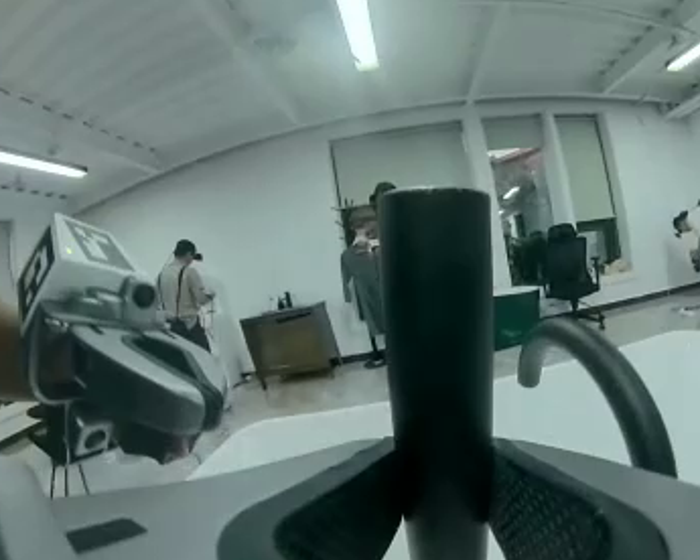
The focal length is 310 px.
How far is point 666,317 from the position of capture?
1.819 metres

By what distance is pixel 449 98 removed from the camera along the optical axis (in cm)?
282.6

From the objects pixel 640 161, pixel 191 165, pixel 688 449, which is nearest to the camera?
pixel 688 449

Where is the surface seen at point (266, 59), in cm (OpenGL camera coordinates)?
(-75.0, 169.9, -222.7)

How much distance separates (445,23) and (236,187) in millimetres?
2675

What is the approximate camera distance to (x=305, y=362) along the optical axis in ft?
10.406

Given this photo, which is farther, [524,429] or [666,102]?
[666,102]

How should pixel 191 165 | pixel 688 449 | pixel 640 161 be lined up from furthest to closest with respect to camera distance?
pixel 191 165 > pixel 640 161 > pixel 688 449

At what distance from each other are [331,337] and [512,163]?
278.2cm

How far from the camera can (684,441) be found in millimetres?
449

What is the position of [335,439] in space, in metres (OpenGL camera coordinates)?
(-0.051, -0.387, -0.723)

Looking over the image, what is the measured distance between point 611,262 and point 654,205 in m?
0.913

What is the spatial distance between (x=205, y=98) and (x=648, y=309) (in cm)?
481.5

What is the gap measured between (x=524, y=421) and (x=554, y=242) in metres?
2.728

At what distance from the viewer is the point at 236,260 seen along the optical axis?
357.6cm

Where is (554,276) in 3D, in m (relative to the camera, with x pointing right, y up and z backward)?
(2.020, 0.043, -2.593)

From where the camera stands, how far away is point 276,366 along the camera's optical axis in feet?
10.591

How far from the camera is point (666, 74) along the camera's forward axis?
1.745m

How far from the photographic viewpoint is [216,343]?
3483 mm

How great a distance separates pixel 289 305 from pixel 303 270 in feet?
1.340

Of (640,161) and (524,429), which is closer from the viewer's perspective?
(524,429)

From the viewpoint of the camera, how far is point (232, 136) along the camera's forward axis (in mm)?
3324

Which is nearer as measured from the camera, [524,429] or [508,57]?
[524,429]
